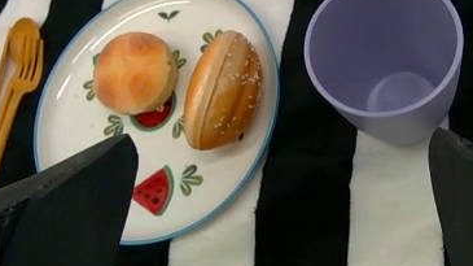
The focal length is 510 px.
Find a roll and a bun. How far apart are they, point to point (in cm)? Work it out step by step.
Roll: at (222, 90), depth ≈ 32.6 cm
Bun: at (135, 72), depth ≈ 36.6 cm
Difference across the image ≈ 6.9 cm
Depth difference = 36.6 - 32.6 = 4.0 cm
Total distance = √(difference across the image² + depth difference²) = √(6.9² + 4.0²) = 8.0 cm
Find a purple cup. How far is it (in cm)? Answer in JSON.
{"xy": [386, 56], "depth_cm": 33.0}
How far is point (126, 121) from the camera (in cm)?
39.5
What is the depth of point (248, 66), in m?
0.34
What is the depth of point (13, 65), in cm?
45.1
